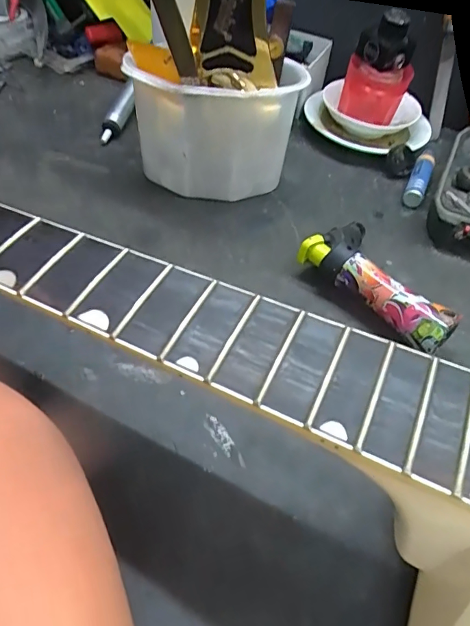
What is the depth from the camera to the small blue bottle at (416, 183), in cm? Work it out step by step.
Edge pixels: (429, 153), (407, 208)
Real size across the line of sight ≈ 5.8 cm
Size in the image = √((429 − 407)² + (208 − 153)²) = 59 px
Focal length ≈ 460 px
Depth = focal length × real size / size in the image = 460 × 5.8 / 59 = 45.2 cm
